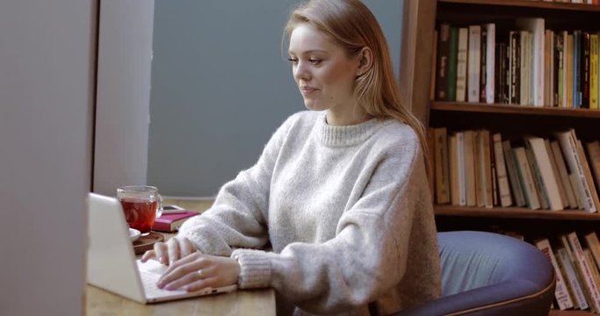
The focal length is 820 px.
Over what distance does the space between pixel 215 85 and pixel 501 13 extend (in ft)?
3.23

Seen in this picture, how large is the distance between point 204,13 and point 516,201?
1208 mm

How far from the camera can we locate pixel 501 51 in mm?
2652

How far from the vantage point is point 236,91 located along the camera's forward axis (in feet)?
8.96

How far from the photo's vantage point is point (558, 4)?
8.40 ft

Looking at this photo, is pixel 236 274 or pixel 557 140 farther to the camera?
pixel 557 140

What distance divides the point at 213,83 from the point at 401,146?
4.23 ft

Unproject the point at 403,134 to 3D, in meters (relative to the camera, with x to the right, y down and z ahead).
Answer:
(0.20, -0.04, 1.57)

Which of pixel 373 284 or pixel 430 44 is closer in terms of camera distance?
pixel 373 284

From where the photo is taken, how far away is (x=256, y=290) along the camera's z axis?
131 centimetres

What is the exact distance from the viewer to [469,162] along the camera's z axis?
8.83 ft

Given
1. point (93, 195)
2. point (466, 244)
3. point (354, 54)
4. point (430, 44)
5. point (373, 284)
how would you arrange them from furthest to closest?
point (430, 44)
point (466, 244)
point (354, 54)
point (373, 284)
point (93, 195)

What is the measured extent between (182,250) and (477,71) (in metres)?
1.50

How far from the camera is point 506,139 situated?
285 cm

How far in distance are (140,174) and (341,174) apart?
0.70 meters

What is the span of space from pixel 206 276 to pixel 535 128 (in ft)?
6.25

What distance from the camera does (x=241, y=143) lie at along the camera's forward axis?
2748mm

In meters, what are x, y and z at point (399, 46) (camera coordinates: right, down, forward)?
(0.34, -0.38, 2.78)

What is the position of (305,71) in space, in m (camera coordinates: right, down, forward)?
(0.01, -0.17, 1.60)

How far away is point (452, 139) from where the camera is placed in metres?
2.69

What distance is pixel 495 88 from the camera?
104 inches

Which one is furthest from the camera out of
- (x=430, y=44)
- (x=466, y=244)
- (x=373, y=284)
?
(x=430, y=44)

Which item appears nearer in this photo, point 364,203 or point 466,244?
point 364,203
